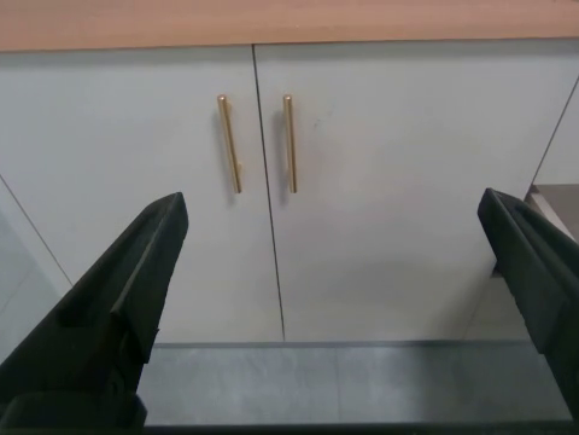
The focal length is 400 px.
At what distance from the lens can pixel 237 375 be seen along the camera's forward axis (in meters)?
0.937

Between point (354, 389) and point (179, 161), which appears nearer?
point (179, 161)

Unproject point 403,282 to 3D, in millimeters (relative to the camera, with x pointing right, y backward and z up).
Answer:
(209, -725, -119)

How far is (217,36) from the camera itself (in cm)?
42.8

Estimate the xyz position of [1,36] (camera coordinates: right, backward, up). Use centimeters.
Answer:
(-30.8, -43.9, 19.4)

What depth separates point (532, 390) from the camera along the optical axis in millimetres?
869

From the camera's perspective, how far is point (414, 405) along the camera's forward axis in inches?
34.08

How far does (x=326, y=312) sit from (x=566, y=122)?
0.515m

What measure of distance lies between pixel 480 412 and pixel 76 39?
3.213 ft

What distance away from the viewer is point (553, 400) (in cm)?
85.2

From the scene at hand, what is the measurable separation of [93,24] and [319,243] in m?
0.422

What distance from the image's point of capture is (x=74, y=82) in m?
0.474

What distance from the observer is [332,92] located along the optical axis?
18.74 inches

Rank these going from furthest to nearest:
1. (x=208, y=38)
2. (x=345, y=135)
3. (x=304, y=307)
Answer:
1. (x=304, y=307)
2. (x=345, y=135)
3. (x=208, y=38)

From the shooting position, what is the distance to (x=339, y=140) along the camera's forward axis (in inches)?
20.52

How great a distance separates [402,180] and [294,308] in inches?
13.89

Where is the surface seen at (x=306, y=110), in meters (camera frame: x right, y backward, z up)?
(0.021, -0.493, 0.132)

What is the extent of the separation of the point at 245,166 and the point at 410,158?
227 mm

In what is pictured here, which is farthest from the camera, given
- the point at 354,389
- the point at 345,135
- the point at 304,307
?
the point at 354,389

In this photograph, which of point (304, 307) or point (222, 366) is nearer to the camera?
point (304, 307)

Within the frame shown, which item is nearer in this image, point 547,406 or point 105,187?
point 105,187

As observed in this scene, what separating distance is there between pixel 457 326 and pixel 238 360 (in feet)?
1.684

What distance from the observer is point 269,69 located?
45.9 cm
